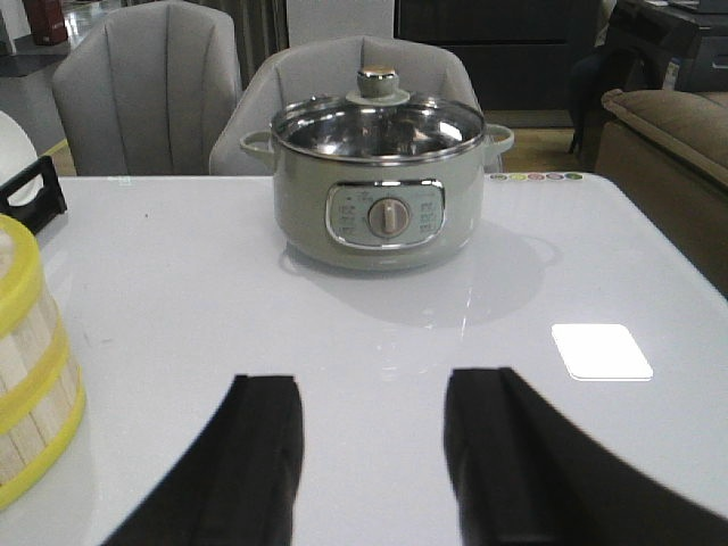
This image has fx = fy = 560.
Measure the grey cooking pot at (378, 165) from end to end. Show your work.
Actual size ≈ 25.1 cm
Edges: (270, 125), (477, 222)
Apparent size = sqrt((477 - 270)^2 + (222 - 125)^2) = 229 px
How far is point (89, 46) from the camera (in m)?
1.377
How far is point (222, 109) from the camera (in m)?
1.315
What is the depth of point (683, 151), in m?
1.278
